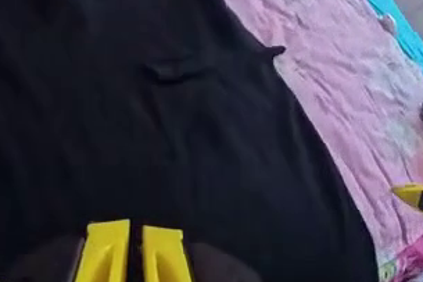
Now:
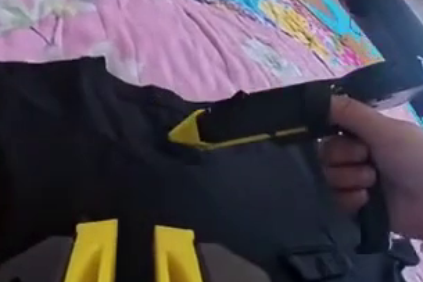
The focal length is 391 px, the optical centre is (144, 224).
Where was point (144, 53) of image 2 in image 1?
out of view
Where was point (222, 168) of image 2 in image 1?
[88, 10]
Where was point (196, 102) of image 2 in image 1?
out of view
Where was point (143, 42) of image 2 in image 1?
out of view
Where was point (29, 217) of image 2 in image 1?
out of view
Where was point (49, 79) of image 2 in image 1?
out of view
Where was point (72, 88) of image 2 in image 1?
out of view
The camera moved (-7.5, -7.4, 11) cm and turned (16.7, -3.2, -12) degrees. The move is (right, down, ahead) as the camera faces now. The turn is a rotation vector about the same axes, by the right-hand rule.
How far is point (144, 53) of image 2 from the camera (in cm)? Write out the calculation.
Same point in image 1: out of view, so can't triangulate
Estimated depth ~ 41.9 cm
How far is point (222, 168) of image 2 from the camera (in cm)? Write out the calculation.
Same point in image 1: (88, 10)
Lens distortion: too large to triangulate
Estimated depth ~ 36.4 cm
